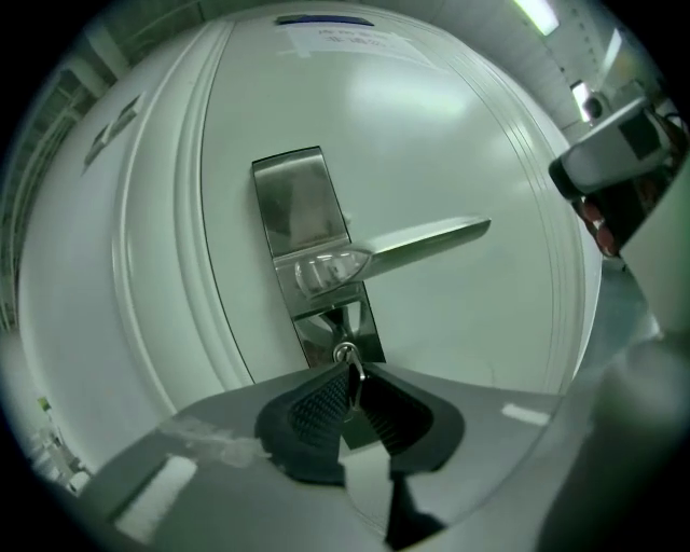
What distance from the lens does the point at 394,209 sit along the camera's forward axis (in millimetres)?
152

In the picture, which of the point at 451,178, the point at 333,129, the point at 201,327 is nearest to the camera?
the point at 201,327

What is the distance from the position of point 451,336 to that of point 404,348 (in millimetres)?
61

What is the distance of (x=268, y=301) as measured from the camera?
127 millimetres

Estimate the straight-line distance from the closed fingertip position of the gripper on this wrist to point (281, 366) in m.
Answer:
0.071

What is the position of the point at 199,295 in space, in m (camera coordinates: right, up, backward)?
(-0.130, -0.016, -0.114)

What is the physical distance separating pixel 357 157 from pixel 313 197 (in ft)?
0.228

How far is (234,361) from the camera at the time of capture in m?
0.119

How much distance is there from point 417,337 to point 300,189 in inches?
7.05

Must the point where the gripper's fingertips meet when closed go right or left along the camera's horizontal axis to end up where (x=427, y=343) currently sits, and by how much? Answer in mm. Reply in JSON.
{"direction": "right", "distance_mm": 77}

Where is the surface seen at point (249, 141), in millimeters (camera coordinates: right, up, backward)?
(-100, 139, -122)

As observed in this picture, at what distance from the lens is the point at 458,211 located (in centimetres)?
16.6

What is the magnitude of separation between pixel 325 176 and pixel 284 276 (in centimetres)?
9.5

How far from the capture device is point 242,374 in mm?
119

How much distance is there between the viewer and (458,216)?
16.5cm

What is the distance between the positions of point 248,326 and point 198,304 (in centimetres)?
5.1

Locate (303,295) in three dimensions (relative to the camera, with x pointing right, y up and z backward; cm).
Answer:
(-3.6, -1.5, -13.1)

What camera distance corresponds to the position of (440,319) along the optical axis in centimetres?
15.6

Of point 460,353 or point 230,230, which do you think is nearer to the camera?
point 230,230

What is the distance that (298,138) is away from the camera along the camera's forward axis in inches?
5.11

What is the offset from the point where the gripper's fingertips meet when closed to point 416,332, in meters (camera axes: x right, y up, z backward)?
(0.062, -0.002, -0.042)

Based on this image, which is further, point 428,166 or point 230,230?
point 428,166

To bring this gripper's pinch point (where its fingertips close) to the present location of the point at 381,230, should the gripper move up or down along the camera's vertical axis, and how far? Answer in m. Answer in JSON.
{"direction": "up", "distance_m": 0.099}

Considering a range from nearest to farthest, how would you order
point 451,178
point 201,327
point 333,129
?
point 201,327
point 333,129
point 451,178

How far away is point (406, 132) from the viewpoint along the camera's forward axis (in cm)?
15.3

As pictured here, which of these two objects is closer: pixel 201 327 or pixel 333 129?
pixel 201 327

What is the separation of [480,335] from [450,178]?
0.670 feet
